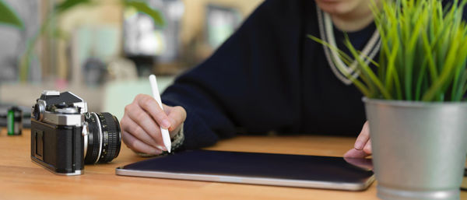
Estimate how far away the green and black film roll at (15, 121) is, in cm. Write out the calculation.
Endpoints: (14, 106), (14, 135)
Physical size: about 6.1 cm
Size in pixels = 135 - 106 = 29 px
Focal length: about 510 px
Depth = focal length * physical size / size in pixels = 510 * 6.1 / 29 = 107.3 cm
